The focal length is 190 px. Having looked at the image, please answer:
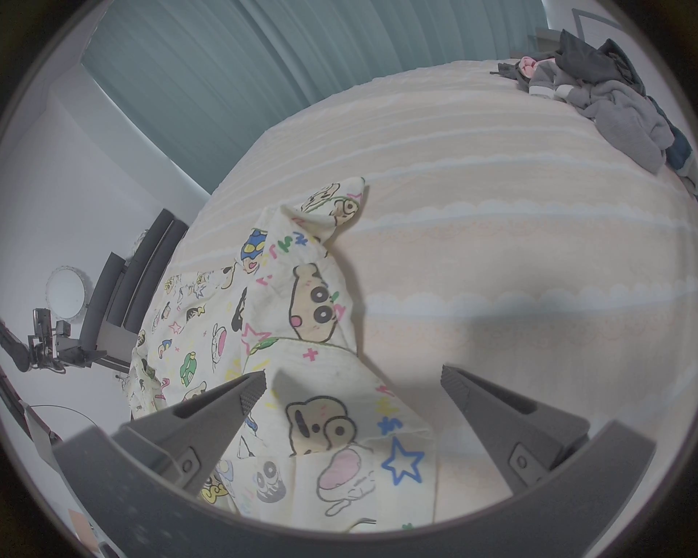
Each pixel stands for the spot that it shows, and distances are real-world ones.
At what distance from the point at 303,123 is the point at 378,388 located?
782 mm

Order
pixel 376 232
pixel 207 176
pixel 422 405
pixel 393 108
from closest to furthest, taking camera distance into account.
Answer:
pixel 422 405 < pixel 376 232 < pixel 393 108 < pixel 207 176

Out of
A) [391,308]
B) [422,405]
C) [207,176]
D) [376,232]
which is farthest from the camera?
[207,176]

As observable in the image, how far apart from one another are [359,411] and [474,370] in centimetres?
6.5

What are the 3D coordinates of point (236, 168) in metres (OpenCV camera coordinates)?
(-0.499, -0.492, 0.685)

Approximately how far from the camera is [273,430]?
82 millimetres

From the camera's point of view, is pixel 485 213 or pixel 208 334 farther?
pixel 208 334

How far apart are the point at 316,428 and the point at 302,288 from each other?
0.247 ft

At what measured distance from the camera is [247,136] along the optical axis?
123.7 cm

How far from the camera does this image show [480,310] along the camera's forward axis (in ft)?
0.316

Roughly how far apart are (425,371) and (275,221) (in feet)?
0.448

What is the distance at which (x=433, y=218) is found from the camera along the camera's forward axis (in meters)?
0.140

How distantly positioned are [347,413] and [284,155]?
20.25 inches

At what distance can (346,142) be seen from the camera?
0.930 ft

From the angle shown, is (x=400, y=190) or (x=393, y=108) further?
(x=393, y=108)

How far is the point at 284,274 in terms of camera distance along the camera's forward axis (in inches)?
4.31

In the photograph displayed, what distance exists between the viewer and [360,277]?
0.470ft

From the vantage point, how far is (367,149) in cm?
24.0

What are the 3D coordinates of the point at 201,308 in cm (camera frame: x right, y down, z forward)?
(-20.5, 4.0, 22.1)

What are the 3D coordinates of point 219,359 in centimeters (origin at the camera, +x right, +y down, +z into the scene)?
(-12.9, 8.0, 15.7)

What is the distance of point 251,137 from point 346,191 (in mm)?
1743

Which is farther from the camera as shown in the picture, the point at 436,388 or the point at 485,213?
the point at 485,213

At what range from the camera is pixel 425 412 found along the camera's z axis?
0.084 m
